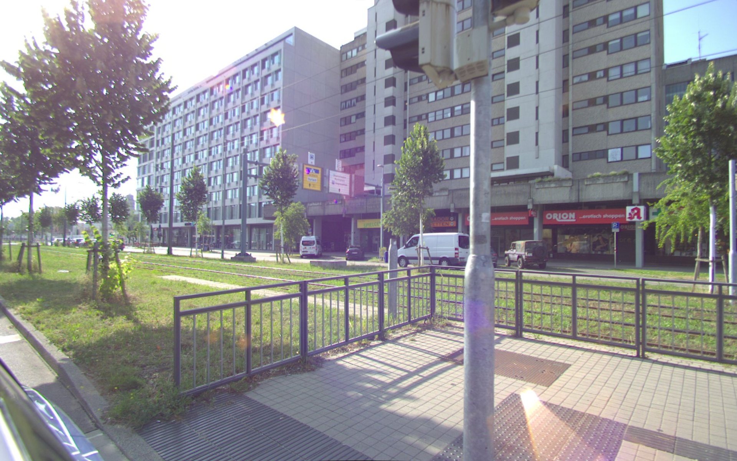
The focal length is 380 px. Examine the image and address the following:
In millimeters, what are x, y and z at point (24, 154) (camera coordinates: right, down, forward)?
(-12792, -2741, 14499)

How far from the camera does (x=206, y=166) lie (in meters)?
73.2

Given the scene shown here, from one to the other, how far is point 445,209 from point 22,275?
31028 millimetres

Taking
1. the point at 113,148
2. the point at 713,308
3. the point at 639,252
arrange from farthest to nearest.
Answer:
the point at 639,252 > the point at 113,148 > the point at 713,308

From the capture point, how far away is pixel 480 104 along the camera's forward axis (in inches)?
80.6

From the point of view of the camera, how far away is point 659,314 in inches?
314

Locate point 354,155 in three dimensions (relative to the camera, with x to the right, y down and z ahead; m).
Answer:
(-1.33, -11.92, 63.38)

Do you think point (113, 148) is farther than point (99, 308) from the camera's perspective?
Yes

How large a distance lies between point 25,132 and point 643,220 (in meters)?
34.5

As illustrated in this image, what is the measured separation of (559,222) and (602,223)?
9.99ft

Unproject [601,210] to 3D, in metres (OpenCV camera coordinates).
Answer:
(21.15, -1.59, 33.90)

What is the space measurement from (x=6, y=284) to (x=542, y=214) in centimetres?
3435

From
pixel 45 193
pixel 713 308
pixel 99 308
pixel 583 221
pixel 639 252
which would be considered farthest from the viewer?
pixel 639 252

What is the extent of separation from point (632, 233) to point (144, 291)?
3696 cm

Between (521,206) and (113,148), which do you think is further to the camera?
(521,206)

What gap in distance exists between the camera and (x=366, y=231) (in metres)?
53.1

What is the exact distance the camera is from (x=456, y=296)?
10.7m

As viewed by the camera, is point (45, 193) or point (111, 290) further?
point (45, 193)

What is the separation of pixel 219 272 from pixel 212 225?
57391mm

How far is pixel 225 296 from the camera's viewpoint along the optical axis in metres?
9.72

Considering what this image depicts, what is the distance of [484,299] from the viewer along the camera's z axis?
1000 centimetres

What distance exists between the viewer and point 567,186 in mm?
29974

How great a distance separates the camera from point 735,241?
33787 mm
